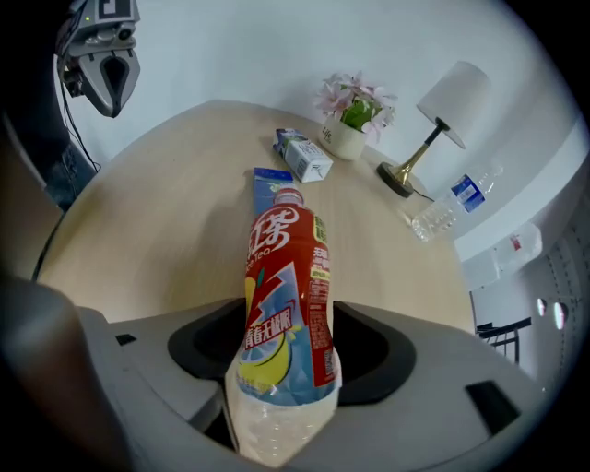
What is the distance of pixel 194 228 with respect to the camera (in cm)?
14.1

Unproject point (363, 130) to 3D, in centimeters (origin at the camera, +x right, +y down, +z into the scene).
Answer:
(16.3, -24.1, 25.7)

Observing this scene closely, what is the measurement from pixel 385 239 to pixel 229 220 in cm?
24.3

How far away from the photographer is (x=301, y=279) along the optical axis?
8.1 cm

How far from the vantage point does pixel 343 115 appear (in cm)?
24.7

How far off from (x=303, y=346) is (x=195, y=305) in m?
0.10

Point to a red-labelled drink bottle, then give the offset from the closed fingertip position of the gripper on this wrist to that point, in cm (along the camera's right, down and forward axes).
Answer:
(286, 303), offset (0.3, -1.4, -3.2)

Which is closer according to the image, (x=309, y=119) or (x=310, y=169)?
(x=310, y=169)

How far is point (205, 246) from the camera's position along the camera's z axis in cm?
13.4

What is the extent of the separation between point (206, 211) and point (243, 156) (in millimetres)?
138

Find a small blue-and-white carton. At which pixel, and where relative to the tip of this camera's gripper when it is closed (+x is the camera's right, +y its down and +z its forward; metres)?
(301, 154), offset (0.021, -0.181, 0.096)

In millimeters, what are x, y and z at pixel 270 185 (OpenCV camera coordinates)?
(-32, -69, 188)

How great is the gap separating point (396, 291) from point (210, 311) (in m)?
0.22

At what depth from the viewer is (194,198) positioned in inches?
6.30

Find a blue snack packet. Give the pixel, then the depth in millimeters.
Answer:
(268, 178), 194 millimeters

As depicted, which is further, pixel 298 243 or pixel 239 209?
pixel 239 209

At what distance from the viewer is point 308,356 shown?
62 mm

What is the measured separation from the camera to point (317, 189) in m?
0.23

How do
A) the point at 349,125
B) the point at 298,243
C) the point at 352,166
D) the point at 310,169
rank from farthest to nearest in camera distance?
1. the point at 352,166
2. the point at 349,125
3. the point at 310,169
4. the point at 298,243

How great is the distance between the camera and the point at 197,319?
5.4cm
